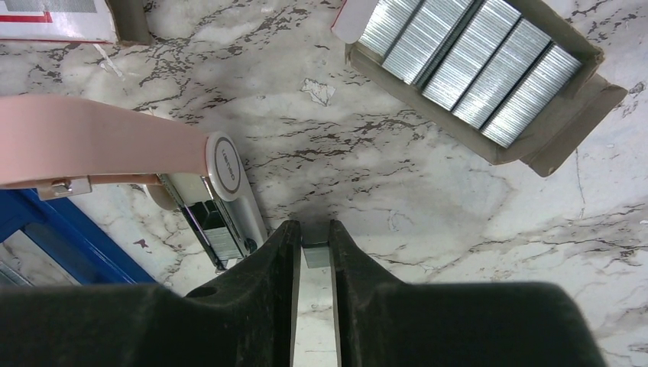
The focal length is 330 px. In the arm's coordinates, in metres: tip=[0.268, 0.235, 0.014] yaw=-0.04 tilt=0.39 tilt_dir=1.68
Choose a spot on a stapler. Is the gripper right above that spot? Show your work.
Stapler: pixel (79, 143)
Going straight down, the gripper lands at: (314, 224)
Gap right in the picture ≈ -0.039 m
Gap up in the picture ≈ 0.064 m
Picture right, in the arm's axes = (cos(yaw), sin(yaw)) = (cos(-0.04), sin(-0.04)) = (0.999, -0.040)
Picture up, in the arm's axes = (-sin(yaw), cos(yaw)) = (0.040, 0.999)
Move = gap right · picture right + gap up · picture up = -0.039 · (0.999, -0.040) + 0.064 · (0.040, 0.999) = (-0.036, 0.065) m
Goal = tip + move = (0.268, 0.235) + (-0.036, 0.065) = (0.232, 0.300) m
Distance to move = √((-0.036)² + 0.065²) = 0.074 m
Lined up (within 0.02 m)? 0.074 ≥ 0.02, so no
